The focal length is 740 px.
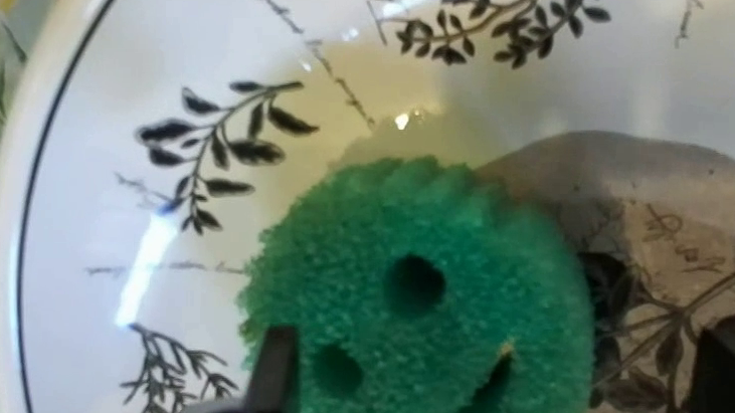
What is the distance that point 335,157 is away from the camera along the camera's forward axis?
0.734 feet

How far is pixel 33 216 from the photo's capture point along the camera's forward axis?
20.6 cm

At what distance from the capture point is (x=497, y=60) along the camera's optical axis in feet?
0.660

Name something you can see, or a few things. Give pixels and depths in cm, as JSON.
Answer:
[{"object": "green smiley-face sponge", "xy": [410, 346], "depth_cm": 17.5}, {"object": "white herb-print bowl", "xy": [68, 226], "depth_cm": 21.4}]

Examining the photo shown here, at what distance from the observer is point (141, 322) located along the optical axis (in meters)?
0.237

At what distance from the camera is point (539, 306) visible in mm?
170

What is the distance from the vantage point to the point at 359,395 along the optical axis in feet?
0.586

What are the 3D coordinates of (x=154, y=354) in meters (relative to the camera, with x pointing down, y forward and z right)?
(0.049, 0.241, -0.071)

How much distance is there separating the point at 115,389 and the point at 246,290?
0.079 metres

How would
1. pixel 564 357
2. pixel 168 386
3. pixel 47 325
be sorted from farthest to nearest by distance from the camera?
pixel 168 386 > pixel 47 325 > pixel 564 357

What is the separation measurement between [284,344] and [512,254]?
58mm

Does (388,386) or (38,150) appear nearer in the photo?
(388,386)

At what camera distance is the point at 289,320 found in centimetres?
18.1

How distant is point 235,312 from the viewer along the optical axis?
24.5 cm

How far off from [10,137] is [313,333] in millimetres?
96

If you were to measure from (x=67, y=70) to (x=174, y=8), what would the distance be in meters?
0.031

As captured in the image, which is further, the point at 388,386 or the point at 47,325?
the point at 47,325

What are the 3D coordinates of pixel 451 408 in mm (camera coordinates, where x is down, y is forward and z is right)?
(49, 177, 21)
